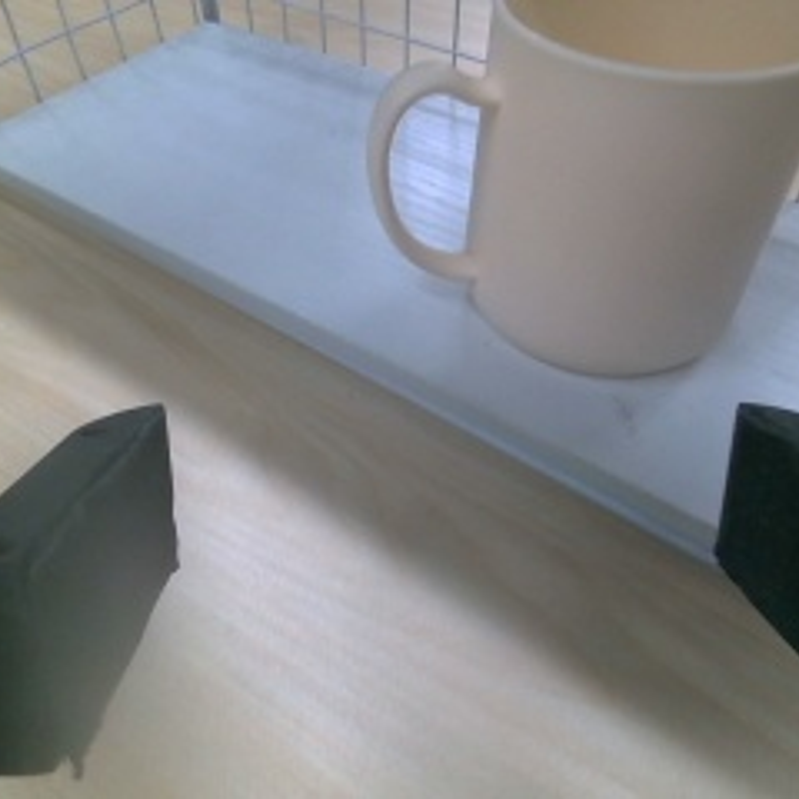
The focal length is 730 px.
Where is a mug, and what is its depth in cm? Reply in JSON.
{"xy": [654, 164], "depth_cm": 15.8}
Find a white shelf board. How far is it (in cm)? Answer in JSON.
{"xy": [231, 151], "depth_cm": 30.0}
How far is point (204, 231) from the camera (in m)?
0.264
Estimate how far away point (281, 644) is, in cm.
17.9
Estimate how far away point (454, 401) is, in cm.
21.2
